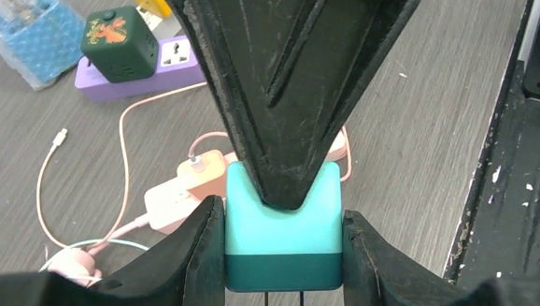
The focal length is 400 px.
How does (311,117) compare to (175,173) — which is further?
(175,173)

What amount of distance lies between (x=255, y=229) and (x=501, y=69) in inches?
14.75

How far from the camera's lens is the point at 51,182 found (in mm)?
477

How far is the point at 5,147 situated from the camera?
1.708 feet

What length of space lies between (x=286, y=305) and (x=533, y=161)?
259 millimetres

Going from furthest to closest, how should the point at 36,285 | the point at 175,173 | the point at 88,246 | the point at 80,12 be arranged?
the point at 80,12
the point at 175,173
the point at 88,246
the point at 36,285

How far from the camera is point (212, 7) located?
110 millimetres

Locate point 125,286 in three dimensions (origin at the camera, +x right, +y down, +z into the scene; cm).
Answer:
(-2.6, 2.4, 7.4)

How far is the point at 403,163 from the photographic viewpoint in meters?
0.381

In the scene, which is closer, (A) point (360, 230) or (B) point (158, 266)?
(B) point (158, 266)

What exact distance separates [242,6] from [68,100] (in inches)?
19.06

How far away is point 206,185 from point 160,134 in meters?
0.146

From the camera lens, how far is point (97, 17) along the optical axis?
446 mm

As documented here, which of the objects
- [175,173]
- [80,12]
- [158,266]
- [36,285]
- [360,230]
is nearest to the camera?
[36,285]

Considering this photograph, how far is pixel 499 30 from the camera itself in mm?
420

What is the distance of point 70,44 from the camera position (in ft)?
1.754

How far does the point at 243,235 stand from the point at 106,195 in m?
0.358

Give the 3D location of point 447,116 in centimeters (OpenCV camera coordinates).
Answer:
(17.7, -3.6, 39.1)

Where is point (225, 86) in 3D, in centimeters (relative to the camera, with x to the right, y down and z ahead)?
(-1.2, -1.8, 11.5)

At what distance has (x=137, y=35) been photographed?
1.433 ft

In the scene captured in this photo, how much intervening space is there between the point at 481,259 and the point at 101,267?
35.8 cm

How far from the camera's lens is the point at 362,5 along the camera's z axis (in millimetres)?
120

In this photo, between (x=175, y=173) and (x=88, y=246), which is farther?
(x=175, y=173)
